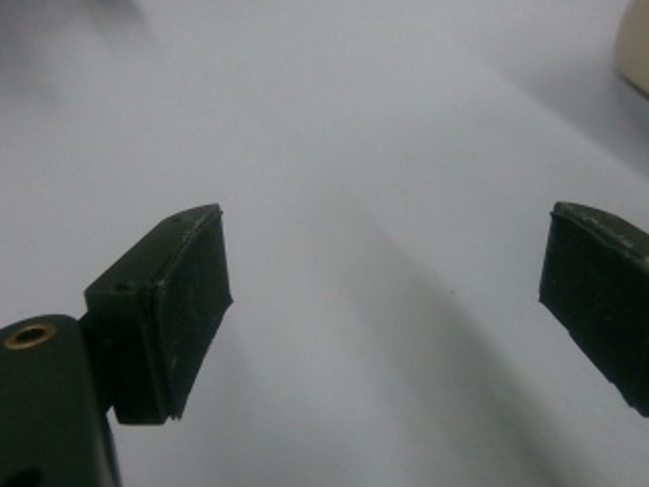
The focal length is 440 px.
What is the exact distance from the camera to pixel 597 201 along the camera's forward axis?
0.486 ft

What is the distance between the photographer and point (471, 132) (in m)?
0.177

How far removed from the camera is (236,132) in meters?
0.209

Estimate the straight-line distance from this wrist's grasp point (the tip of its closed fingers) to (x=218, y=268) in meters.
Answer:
0.042

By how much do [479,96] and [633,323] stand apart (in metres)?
0.139

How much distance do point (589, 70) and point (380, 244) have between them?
0.120 meters

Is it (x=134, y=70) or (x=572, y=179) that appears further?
(x=134, y=70)

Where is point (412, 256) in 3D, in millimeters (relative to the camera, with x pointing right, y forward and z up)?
(31, 155, -5)

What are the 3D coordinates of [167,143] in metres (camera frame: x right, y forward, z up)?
(-0.075, 0.216, 0.048)

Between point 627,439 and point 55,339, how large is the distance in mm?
134

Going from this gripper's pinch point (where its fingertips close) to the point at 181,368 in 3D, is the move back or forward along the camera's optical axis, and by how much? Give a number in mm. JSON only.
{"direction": "back", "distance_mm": 32}

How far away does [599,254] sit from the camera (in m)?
0.080

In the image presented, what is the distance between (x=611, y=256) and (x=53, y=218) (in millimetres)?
218

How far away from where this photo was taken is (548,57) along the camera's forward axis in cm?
18.9

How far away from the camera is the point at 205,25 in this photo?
10.31 inches

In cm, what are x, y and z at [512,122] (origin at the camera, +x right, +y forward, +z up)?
(7.7, 17.5, 4.9)

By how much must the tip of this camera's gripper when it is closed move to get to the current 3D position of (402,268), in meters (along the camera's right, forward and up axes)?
(0.011, 0.042, -0.002)

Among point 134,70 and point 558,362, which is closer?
point 558,362

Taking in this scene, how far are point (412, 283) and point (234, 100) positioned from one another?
133 millimetres

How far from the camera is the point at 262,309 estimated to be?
0.158m

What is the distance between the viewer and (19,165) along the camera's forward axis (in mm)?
233

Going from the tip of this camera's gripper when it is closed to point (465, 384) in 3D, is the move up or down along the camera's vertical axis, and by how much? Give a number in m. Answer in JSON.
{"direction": "down", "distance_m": 0.036}

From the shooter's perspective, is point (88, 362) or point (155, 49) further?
point (155, 49)

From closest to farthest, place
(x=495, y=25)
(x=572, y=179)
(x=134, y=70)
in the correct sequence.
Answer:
(x=572, y=179)
(x=495, y=25)
(x=134, y=70)

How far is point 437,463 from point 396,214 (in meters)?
0.085

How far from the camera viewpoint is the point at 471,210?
0.159 metres

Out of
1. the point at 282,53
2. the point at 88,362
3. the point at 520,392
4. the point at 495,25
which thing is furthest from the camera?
the point at 282,53
